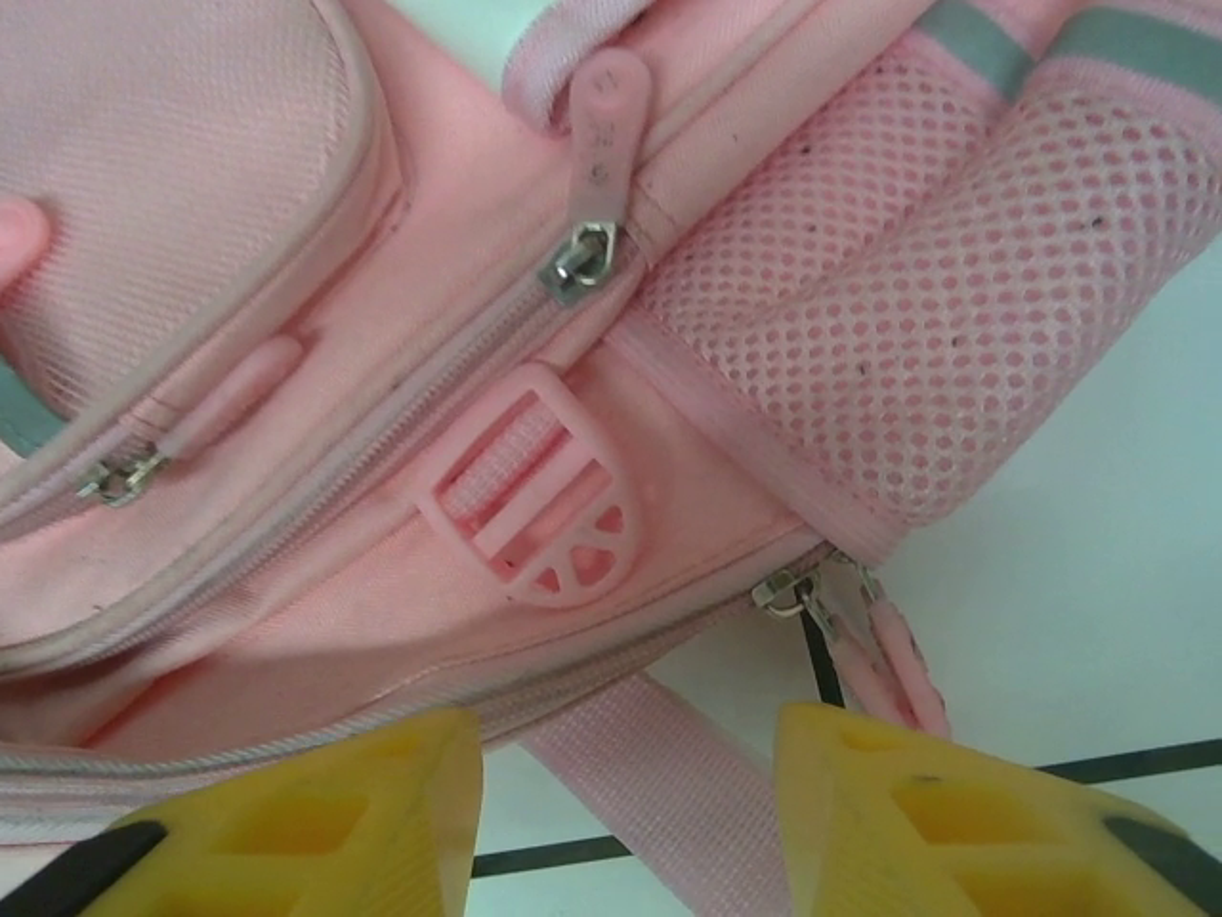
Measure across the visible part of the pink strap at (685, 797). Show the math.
Real span ≈ 2.8 cm
Opposite edges: (633, 851), (736, 747)
Apparent span = √((736 - 633)² + (851 - 747)²) = 146 px
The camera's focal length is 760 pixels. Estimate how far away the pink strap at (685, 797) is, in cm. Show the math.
Distance = focal length × real span / apparent span = 760 × 2.8 / 146 = 14.6 cm
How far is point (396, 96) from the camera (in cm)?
13.6
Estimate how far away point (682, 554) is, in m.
0.124
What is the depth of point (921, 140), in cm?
12.3
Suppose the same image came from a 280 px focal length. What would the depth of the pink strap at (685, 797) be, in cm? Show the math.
Distance = focal length × real span / apparent span = 280 × 2.8 / 146 = 5.4 cm
